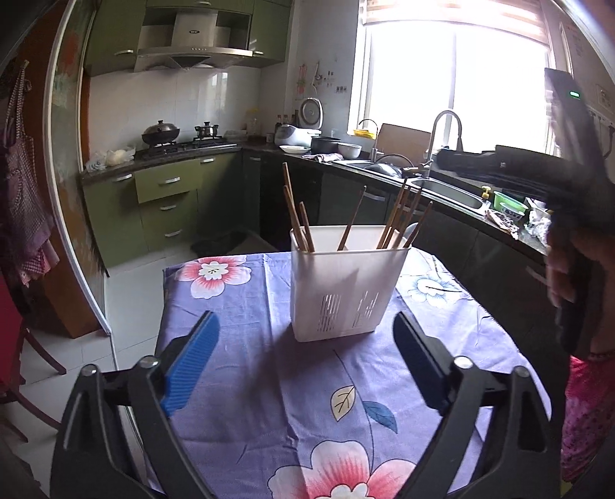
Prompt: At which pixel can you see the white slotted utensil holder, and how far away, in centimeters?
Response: (346, 282), 28 cm

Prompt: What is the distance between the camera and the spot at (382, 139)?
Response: 140 cm

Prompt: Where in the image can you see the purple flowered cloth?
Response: (269, 376)

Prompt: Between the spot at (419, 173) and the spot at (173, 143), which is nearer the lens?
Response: The spot at (419, 173)

